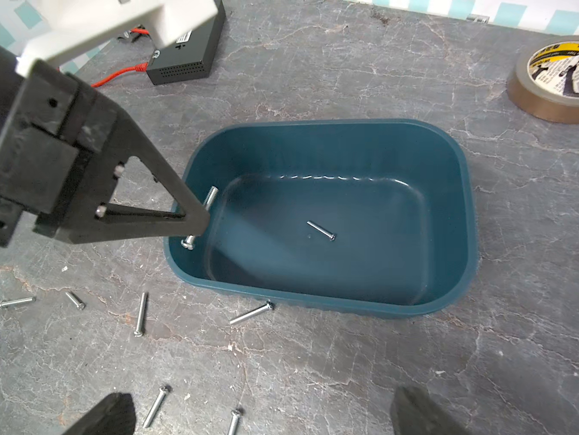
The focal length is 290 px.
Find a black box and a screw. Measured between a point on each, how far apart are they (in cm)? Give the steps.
Black box: pixel (181, 61), depth ≈ 45.2 cm
Screw: pixel (164, 389), depth ≈ 26.5 cm
Gap in the image plane ≈ 39.6 cm
Depth gap = 45.2 − 26.5 = 18.7 cm
Straight-line distance = √(gap in the image plane² + depth gap²) = √(39.6² + 18.7²) = 43.8 cm
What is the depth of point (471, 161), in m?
0.299
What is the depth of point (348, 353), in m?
0.249
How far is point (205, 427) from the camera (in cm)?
25.0
